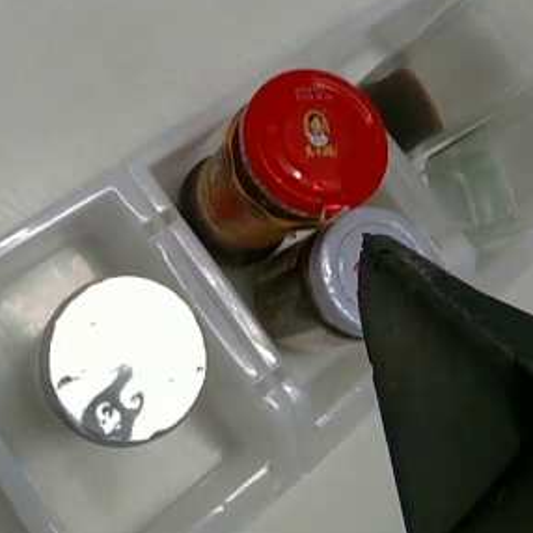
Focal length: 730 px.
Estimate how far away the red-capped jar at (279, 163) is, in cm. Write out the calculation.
Physical size ≈ 5.8 cm
Edges: (247, 104), (315, 227)
Apparent size = √((315 − 247)² + (227 − 104)²) = 141 px
Depth = focal length × physical size / apparent size = 730 × 5.8 / 141 = 30.0 cm
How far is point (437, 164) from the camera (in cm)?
40.9
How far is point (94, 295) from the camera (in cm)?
25.1
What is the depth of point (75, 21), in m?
0.451
